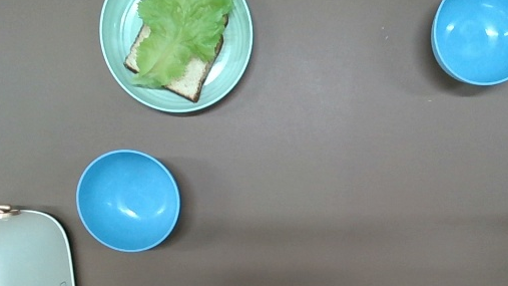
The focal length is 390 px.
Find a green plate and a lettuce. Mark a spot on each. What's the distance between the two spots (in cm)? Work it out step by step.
Green plate: at (120, 22), depth ~ 51.0 cm
Lettuce: at (189, 1), depth ~ 49.5 cm
Gap in the image plane ~ 9.7 cm
Depth gap = 51.0 - 49.5 = 1.5 cm
Total distance = sqrt(gap in the image plane**2 + depth gap**2) = sqrt(9.7**2 + 1.5**2) = 9.8 cm
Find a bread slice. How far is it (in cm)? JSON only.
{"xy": [189, 84], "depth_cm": 51.3}
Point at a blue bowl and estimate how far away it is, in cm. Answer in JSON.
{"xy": [488, 26], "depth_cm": 51.1}
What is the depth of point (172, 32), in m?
0.490
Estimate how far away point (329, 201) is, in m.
0.555
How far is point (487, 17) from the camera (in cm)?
50.8
